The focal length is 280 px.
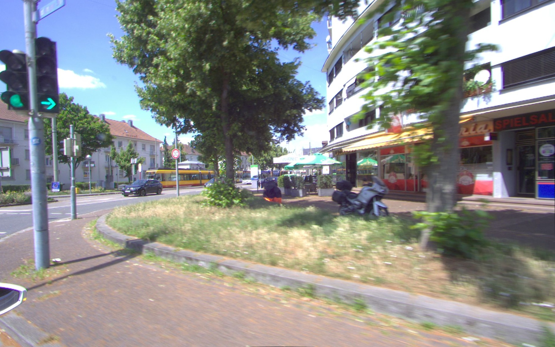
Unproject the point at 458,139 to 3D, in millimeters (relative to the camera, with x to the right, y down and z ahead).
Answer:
(2281, -474, 3577)

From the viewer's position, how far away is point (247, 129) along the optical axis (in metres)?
11.6

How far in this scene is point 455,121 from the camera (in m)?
3.53

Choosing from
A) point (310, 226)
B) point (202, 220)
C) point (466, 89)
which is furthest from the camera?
point (202, 220)

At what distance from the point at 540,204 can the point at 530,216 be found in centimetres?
159

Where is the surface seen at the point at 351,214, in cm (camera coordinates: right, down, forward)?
(191, 90, 742)

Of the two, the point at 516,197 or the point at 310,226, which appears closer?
the point at 310,226

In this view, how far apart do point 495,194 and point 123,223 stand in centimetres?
1357

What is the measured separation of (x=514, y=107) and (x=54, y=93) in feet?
43.3

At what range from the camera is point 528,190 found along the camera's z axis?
12.2 meters

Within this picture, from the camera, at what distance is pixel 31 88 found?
4.26 m

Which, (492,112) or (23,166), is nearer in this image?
(492,112)

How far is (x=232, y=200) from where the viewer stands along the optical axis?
9.96m

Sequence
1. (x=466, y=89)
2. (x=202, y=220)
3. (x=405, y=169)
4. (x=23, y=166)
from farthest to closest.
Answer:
(x=23, y=166) > (x=405, y=169) > (x=202, y=220) > (x=466, y=89)

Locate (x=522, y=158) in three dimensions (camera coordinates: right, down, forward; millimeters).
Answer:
(10262, -812, 11917)

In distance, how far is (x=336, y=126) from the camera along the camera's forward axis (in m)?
25.8

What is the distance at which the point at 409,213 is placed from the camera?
10.2 m

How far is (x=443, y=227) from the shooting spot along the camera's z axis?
360 cm

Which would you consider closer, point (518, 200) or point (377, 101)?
point (377, 101)

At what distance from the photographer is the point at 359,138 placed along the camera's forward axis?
18.4 meters

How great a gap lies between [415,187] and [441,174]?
12895 millimetres

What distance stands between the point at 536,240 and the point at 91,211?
1603 centimetres

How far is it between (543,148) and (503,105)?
6.68 ft
